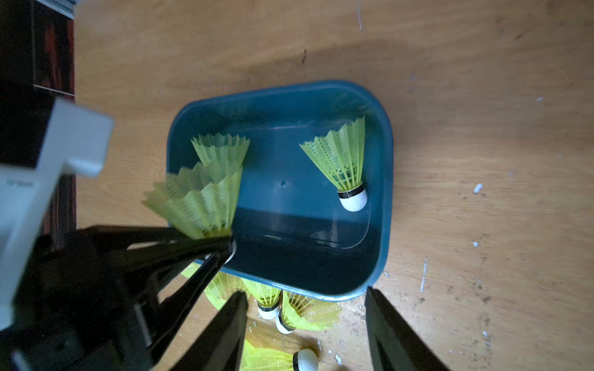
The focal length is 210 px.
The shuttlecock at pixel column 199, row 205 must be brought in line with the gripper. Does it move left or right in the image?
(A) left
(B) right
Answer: (B) right
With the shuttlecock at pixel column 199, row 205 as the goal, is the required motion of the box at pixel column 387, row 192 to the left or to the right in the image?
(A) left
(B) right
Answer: (A) left
